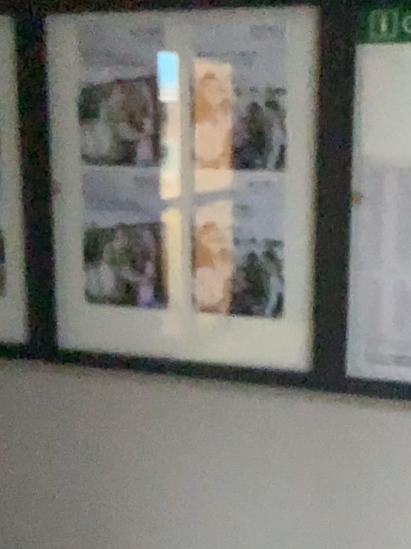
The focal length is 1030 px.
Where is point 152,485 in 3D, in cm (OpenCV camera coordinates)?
(-17, 67, 329)

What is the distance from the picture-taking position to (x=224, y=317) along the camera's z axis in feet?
10.2

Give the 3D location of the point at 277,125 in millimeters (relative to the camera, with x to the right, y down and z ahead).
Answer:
(204, -422, 2944)

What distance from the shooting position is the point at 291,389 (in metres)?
3.04

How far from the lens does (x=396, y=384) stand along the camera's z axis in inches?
114

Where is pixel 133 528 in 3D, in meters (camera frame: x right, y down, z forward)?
(-0.23, 0.82, 3.34)

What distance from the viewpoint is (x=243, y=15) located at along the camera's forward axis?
2.93 m

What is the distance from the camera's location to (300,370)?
300cm

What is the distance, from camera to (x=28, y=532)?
351cm

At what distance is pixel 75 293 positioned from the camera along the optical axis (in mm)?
3281

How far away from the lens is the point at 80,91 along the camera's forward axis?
10.4ft

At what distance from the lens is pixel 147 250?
316cm
